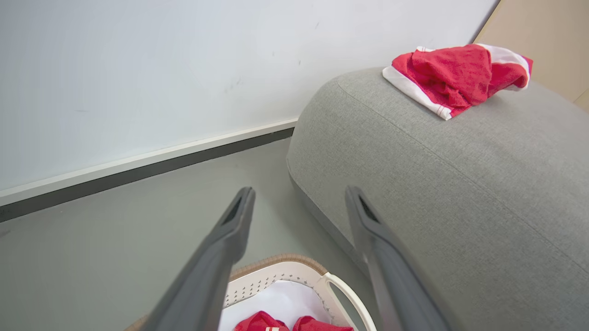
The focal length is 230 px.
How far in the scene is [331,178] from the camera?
0.413 m

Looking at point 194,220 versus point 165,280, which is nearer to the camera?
point 165,280

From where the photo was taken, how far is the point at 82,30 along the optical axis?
314 mm

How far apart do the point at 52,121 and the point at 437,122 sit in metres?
0.623

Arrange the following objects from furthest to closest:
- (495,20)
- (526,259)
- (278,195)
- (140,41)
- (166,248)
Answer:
1. (495,20)
2. (278,195)
3. (166,248)
4. (140,41)
5. (526,259)

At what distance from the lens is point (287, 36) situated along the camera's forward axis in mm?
536

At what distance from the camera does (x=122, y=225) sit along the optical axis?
45.7 centimetres

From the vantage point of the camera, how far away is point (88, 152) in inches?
17.03

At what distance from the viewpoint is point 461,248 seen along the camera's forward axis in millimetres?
280

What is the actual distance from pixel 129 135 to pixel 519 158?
67.6 cm

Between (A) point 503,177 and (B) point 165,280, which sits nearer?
(A) point 503,177

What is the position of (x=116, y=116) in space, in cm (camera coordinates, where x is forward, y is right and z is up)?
(42.2, -34.2, 11.2)

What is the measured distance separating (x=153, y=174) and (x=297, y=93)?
460 mm

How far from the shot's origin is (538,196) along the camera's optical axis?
0.258 metres

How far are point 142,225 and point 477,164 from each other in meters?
0.600

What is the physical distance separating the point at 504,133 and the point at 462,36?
1167 millimetres

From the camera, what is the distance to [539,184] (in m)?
0.267

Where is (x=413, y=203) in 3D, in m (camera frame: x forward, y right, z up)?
(0.313, 0.168, -0.040)

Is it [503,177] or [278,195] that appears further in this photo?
[278,195]

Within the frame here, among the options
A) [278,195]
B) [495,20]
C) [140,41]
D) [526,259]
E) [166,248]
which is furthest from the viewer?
[495,20]

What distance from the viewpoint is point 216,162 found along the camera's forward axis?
0.642 meters

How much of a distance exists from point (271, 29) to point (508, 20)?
1228 mm

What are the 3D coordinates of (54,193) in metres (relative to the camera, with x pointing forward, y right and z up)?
(0.434, -0.486, -0.038)
